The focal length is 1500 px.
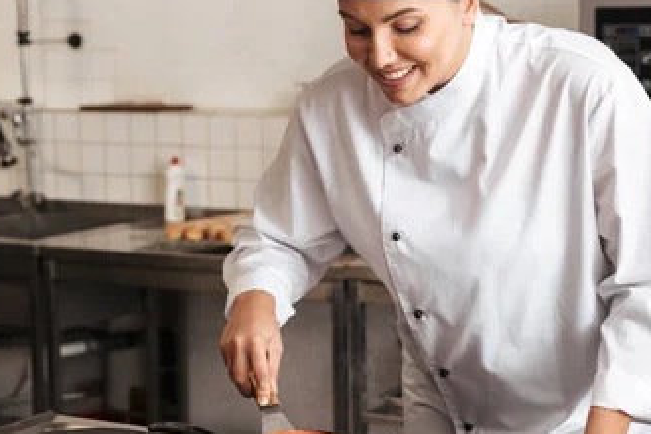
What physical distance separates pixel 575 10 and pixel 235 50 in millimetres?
1183

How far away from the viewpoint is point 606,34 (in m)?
3.51

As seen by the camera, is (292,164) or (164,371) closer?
(292,164)

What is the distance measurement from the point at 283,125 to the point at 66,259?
78cm

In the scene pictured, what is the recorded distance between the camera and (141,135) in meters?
4.74

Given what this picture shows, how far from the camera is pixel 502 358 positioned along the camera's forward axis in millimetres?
2321

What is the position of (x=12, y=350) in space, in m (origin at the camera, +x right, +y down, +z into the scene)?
(-1.05, 0.45, 5.09)

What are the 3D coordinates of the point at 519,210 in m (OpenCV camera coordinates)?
(0.29, -0.01, 2.25)

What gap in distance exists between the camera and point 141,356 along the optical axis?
4804mm

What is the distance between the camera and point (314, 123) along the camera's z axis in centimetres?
244

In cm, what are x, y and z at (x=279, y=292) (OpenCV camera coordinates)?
(-7, 12, 235)

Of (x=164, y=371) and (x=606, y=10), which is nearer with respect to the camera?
(x=606, y=10)

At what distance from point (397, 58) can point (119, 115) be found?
2.79m

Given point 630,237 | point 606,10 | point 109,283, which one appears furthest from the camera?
point 109,283

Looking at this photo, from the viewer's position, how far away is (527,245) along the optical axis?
2.24 m

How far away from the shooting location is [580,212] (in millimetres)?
2215

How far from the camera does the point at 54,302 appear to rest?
13.7 ft

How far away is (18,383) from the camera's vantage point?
16.8 ft

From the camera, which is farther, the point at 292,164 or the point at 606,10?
the point at 606,10

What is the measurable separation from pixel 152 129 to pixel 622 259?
279 cm

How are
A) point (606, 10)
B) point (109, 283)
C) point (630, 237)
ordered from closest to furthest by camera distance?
point (630, 237), point (606, 10), point (109, 283)

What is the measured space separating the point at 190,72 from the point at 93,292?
83 centimetres

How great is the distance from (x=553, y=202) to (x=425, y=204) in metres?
0.21
